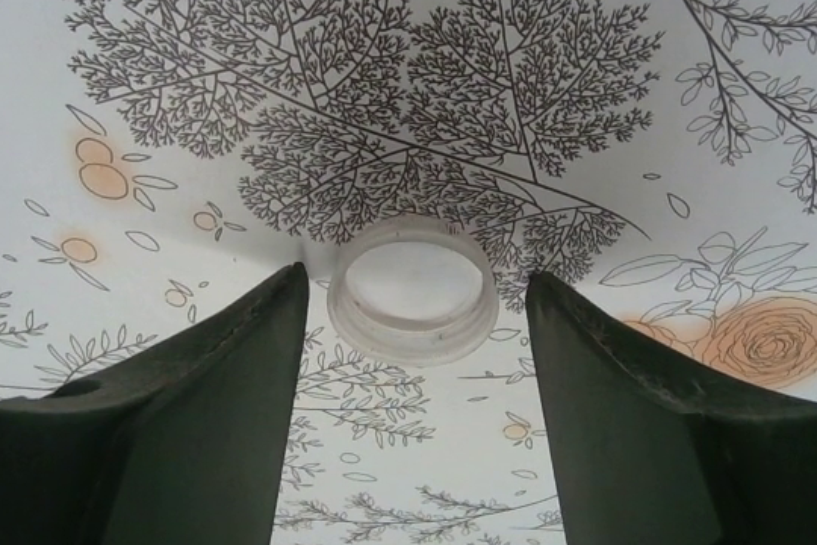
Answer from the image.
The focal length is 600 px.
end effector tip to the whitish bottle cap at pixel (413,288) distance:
0.007 metres
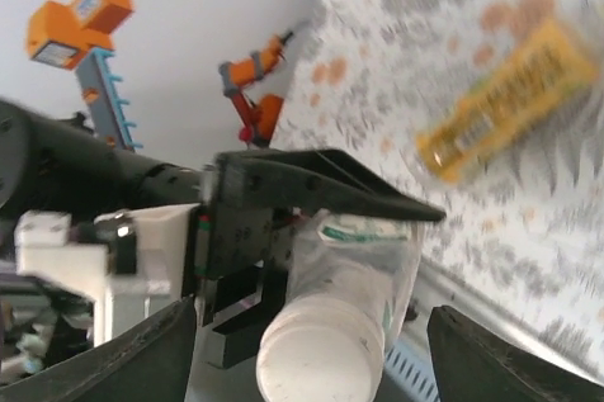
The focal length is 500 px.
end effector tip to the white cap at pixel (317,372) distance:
0.021 metres
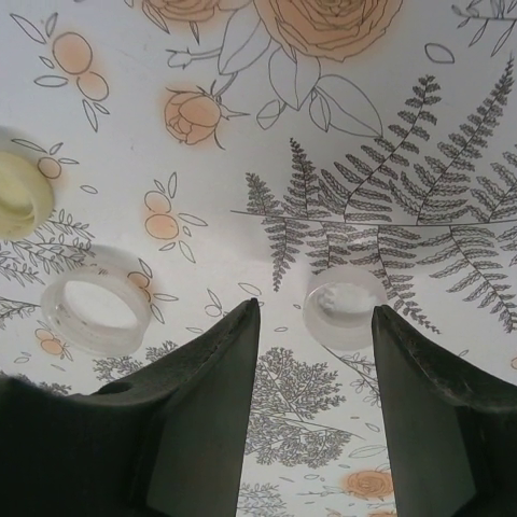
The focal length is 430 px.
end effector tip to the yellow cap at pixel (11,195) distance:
0.120 metres
